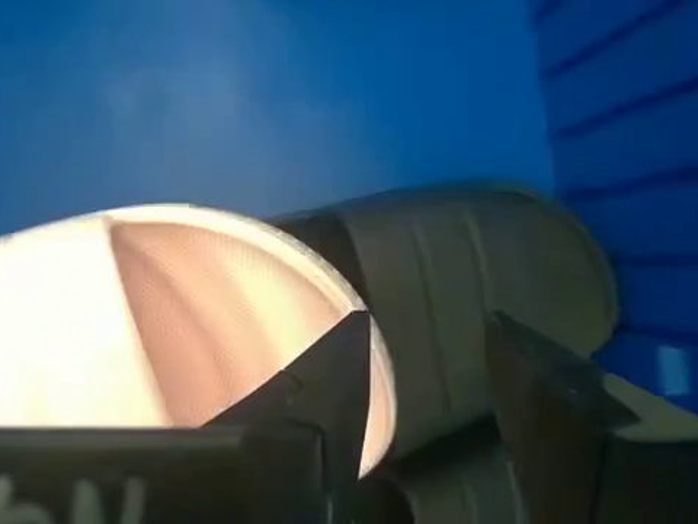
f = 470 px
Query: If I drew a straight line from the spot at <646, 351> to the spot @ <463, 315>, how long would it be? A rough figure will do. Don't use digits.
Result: Eight centimetres.
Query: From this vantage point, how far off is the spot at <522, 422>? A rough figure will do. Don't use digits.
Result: Eight centimetres.
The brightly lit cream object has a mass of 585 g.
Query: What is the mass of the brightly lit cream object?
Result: 585 g
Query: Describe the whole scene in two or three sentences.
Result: Dark gripper fingers reach in from the bottom of the view, over some rounded objects that look like shoes or slippers. One is pale cream and brightly lit, while another beside it lies in shadow. Behind them is a blue surface, with a ridged blue area at the right.
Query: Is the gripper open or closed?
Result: It is open.
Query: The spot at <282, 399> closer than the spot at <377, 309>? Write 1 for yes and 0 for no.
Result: 1
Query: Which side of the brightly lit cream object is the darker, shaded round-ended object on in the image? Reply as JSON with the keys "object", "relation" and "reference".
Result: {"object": "shaded round-ended object", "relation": "right of", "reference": "brightly lit cream object"}
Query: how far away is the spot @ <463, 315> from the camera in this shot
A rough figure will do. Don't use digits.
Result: Sixteen centimetres.
